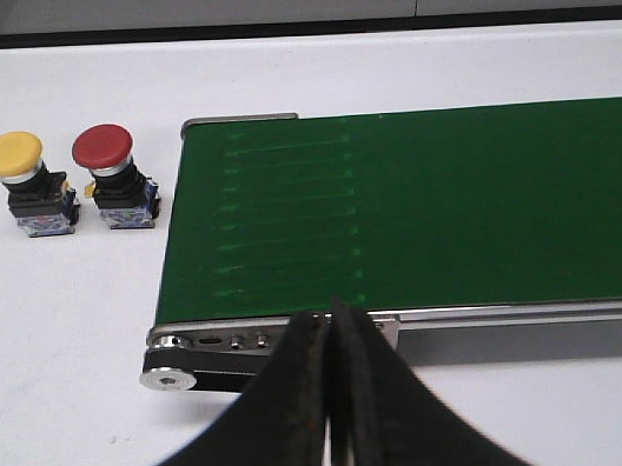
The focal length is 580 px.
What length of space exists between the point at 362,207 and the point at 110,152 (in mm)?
167

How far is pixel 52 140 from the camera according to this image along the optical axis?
1.622 ft

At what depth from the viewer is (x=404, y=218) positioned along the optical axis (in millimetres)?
337

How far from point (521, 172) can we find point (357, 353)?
288mm

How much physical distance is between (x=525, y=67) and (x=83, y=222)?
0.395 metres

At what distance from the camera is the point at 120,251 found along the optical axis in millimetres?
422

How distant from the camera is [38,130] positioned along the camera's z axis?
50.3 cm

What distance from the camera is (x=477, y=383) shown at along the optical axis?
1.141ft

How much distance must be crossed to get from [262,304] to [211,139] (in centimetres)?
13.1

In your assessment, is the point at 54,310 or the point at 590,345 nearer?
the point at 590,345

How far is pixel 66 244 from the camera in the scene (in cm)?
42.9

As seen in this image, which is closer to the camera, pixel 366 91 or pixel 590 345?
pixel 590 345

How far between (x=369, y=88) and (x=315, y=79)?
0.051m

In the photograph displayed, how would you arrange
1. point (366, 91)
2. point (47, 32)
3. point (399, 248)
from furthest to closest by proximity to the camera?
point (47, 32) > point (366, 91) > point (399, 248)

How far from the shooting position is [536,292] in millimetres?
303

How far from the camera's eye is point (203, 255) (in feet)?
1.087

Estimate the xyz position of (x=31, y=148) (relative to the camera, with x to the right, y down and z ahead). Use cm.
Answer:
(-18.1, -5.5, 38.1)

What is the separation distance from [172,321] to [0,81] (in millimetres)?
371

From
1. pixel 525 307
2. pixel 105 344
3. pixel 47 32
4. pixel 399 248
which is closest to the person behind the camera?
pixel 525 307

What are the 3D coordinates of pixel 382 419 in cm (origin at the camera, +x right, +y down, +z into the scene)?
(0.9, 2.4, 7.4)

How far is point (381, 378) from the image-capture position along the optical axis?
0.086 meters

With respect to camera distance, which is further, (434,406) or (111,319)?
(111,319)

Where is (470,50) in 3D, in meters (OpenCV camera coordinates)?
(0.148, -0.170, 0.530)
